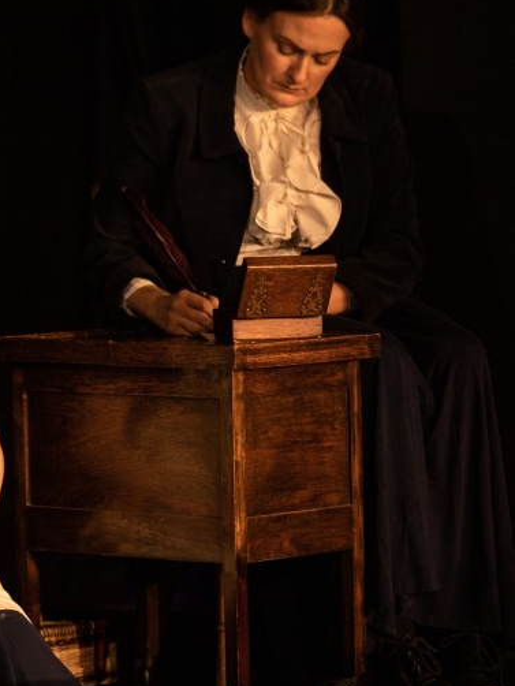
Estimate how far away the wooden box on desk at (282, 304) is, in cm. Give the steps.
Endpoints: (215, 311), (326, 311)
Physical span ≈ 21.7 cm
Apparent span = 326 − 215 = 111 px
Focal length ≈ 3510 px
Depth = focal length × physical span ÷ apparent span = 3510 × 21.7 ÷ 111 = 686.2 cm
